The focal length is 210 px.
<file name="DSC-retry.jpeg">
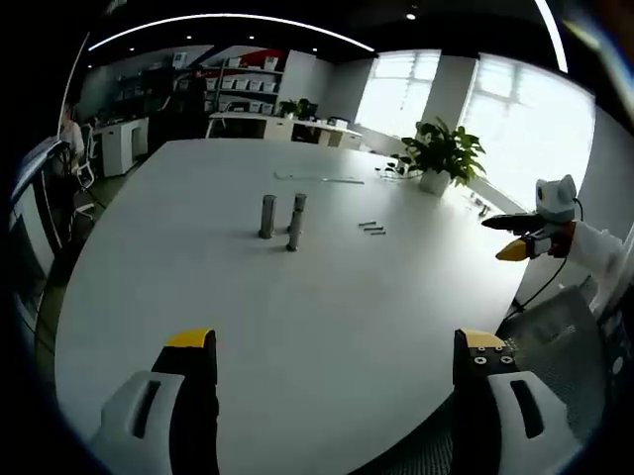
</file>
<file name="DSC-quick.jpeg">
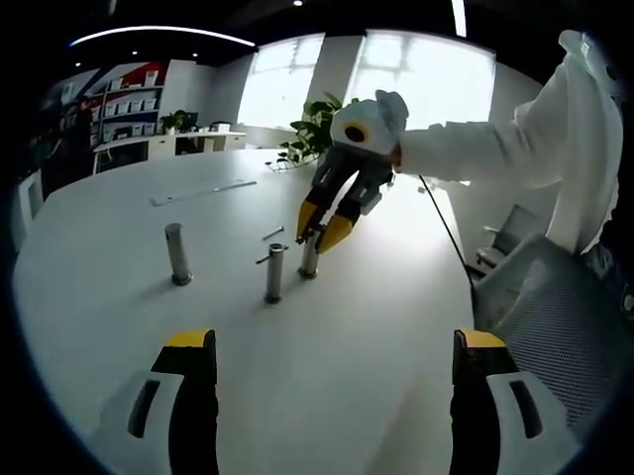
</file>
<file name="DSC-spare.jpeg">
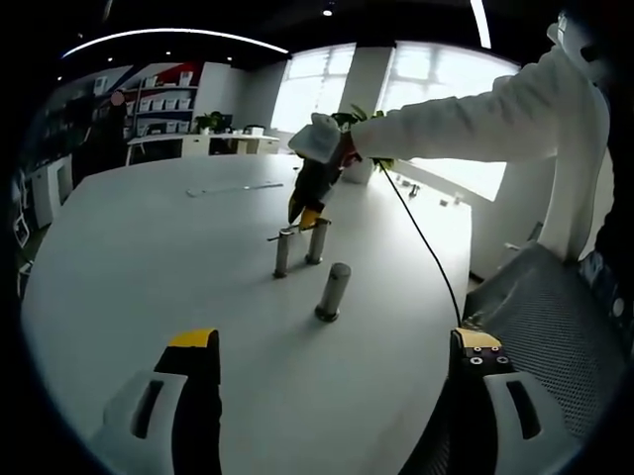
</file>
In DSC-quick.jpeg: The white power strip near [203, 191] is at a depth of 0.42 m.
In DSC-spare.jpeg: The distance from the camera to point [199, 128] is 2.41 m.
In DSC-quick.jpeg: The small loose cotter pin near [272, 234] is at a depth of 0.32 m.
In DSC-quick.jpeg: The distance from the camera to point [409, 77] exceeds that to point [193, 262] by 1.61 m.
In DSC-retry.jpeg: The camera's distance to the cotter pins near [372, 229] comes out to 0.42 m.
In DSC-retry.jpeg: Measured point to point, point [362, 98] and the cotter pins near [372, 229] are 4.35 m apart.
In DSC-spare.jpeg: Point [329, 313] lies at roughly 0.22 m from the camera.
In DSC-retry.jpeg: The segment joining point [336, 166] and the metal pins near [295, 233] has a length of 0.55 m.
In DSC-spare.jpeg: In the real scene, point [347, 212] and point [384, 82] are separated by 2.69 m, point to point.
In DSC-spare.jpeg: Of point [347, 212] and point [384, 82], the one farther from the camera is point [384, 82].
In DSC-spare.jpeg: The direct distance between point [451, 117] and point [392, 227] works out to 0.34 m.
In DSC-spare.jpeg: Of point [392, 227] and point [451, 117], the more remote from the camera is point [392, 227].
